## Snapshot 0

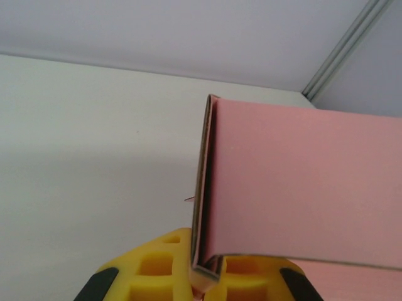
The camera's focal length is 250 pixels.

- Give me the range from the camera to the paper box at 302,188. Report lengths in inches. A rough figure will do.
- 2in
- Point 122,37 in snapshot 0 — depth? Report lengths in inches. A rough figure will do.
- 17in
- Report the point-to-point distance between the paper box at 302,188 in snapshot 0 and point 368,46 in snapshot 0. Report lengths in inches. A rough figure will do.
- 30in
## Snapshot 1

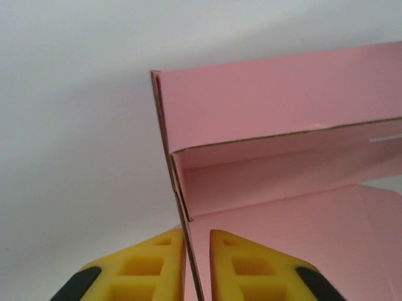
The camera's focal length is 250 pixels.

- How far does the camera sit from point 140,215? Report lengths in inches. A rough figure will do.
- 7in
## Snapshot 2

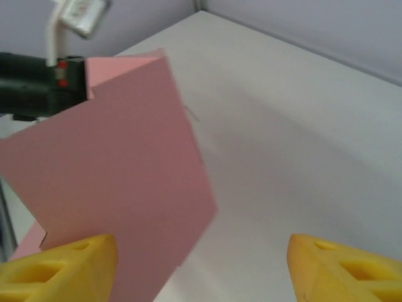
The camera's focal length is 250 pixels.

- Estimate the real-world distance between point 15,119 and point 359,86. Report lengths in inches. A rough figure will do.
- 22in
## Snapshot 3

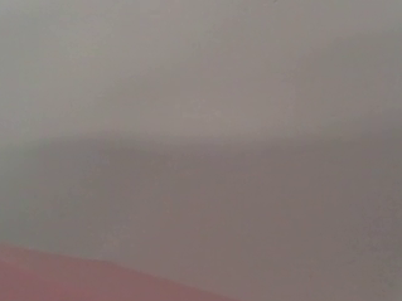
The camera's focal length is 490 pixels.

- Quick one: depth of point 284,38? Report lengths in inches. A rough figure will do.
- 9in
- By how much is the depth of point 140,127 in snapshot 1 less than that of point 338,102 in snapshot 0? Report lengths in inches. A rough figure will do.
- 20in
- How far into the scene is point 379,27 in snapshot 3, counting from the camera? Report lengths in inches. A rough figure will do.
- 8in
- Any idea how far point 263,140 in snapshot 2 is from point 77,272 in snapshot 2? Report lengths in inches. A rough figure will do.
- 16in
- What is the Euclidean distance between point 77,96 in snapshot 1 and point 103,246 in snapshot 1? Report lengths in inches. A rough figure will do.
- 5in
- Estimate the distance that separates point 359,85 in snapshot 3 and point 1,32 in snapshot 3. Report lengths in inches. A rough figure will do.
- 10in
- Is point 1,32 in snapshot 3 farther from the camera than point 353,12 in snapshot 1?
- yes
